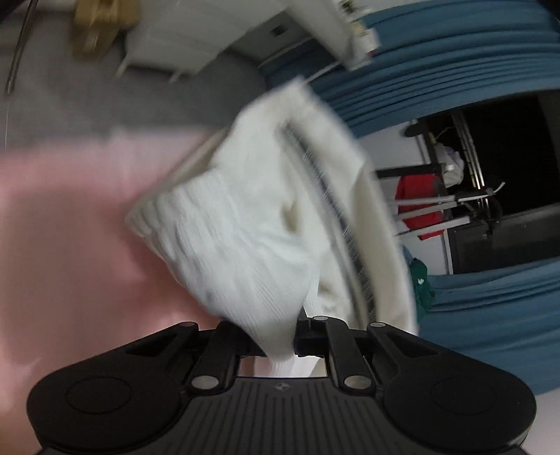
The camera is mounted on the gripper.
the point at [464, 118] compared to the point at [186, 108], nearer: the point at [186, 108]
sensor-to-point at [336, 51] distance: 1.1m
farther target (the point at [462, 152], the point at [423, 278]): the point at [462, 152]
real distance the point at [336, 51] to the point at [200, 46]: 0.7m
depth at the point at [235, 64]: 1.5m
